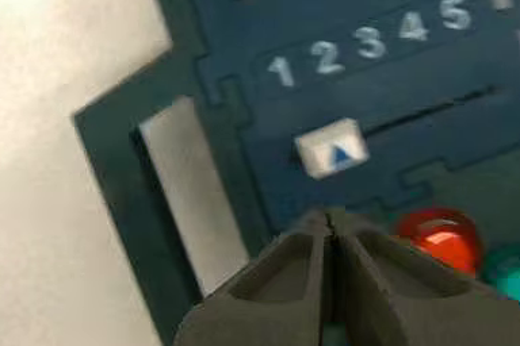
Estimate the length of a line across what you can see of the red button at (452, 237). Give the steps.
True size ≈ 2.9 cm
Edges: (408, 214), (483, 254)
Size in the image = √((483 - 408)² + (254 - 214)²) = 85 px
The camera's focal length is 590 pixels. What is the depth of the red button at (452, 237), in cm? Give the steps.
Depth = focal length × true size / size in the image = 590 × 2.9 / 85 = 20.1 cm
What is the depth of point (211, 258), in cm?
27.7
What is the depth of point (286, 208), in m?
0.191
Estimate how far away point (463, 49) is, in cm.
19.2
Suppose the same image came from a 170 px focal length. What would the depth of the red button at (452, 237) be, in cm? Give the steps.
Depth = focal length × true size / size in the image = 170 × 2.9 / 85 = 5.8 cm
